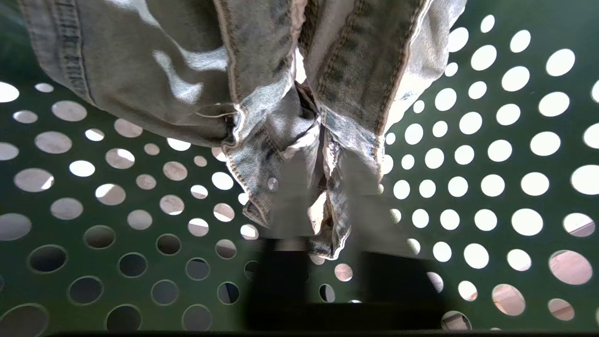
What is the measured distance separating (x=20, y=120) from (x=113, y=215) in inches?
3.42

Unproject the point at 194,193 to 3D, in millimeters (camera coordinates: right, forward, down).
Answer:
(-80, 229, 18)

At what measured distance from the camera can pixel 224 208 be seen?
236 mm

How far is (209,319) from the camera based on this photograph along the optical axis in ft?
0.59

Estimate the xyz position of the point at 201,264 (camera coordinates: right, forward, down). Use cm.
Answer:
(-6.5, 20.0, 6.4)

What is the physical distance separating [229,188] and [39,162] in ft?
0.40

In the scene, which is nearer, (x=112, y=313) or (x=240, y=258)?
(x=112, y=313)

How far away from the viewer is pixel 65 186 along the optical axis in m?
0.18

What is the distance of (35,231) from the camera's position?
16.1 centimetres

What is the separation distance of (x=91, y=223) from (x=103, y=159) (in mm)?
49

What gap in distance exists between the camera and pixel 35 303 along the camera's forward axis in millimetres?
144

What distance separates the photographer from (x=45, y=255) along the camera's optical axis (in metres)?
0.16

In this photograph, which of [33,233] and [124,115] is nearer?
[33,233]

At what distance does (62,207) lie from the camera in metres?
0.17

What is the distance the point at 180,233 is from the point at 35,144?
10.5 cm

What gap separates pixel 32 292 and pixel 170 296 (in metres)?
0.06

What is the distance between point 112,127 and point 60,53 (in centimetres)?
5.8

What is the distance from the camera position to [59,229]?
0.17m

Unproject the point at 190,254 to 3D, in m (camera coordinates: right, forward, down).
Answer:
(-0.073, 0.201, 0.057)

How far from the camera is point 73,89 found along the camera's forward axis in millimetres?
219
